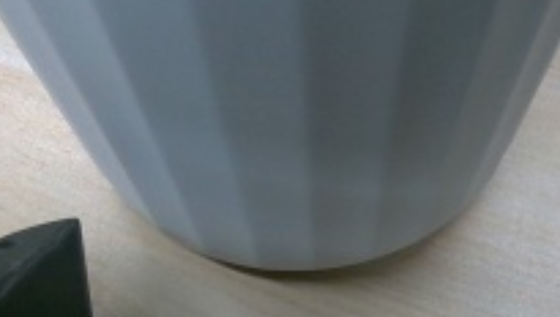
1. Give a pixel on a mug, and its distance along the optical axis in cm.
(280, 50), 5.5cm
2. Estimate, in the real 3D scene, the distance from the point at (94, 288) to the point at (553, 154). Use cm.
8.9
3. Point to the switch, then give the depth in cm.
Not in view.
